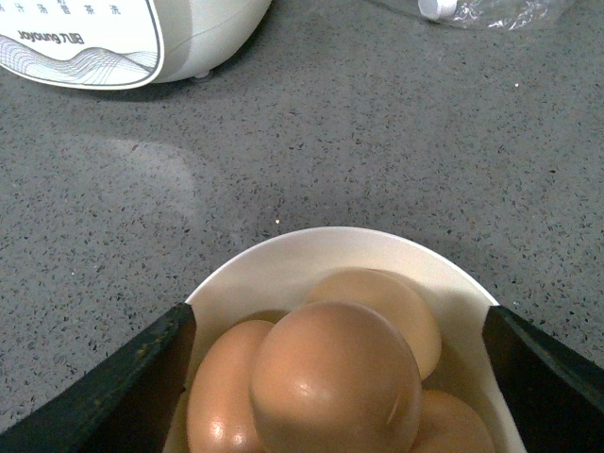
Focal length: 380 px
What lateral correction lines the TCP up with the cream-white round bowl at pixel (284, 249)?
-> 1.5 cm to the left
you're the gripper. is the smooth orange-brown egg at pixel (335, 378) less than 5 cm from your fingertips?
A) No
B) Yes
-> B)
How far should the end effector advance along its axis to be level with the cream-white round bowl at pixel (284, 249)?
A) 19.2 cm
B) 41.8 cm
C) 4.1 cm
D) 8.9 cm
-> C)
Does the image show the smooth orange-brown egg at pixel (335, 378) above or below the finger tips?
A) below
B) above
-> A)
